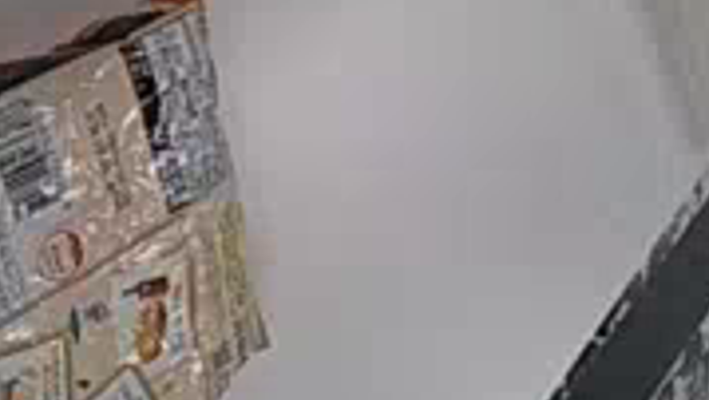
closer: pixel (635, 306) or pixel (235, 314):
pixel (235, 314)
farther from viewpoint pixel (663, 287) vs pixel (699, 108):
pixel (663, 287)
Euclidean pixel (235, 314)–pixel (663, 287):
213.7 cm
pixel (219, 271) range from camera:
30.5 cm
